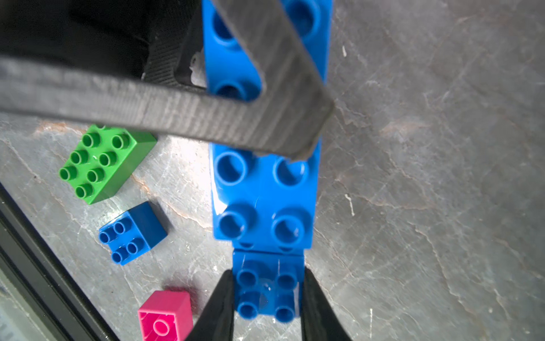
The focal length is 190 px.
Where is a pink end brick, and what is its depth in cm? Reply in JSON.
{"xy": [165, 316], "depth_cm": 14.5}
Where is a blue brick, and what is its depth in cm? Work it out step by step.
Pixel: (131, 235)
Edges: (120, 215), (142, 253)
Span in pixels = √((142 - 120)² + (253 - 215)²) = 44 px
Physical span ≈ 3.1 cm
Depth = focal length · physical span / span in pixels = 190 · 3.1 / 44 = 13.4 cm
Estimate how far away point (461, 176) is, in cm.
11.8
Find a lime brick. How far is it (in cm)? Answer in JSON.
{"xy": [110, 151], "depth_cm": 13.0}
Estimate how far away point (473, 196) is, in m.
0.12
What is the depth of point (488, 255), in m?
0.12
